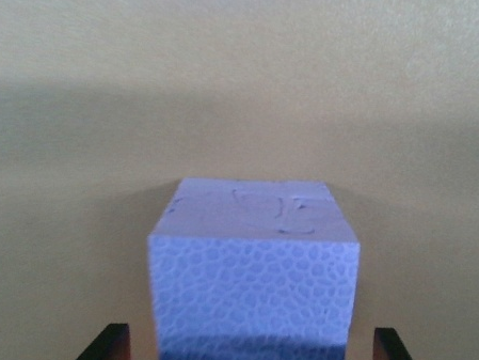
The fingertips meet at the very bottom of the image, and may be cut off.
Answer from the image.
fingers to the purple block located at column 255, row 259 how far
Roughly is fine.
0.06 metres.

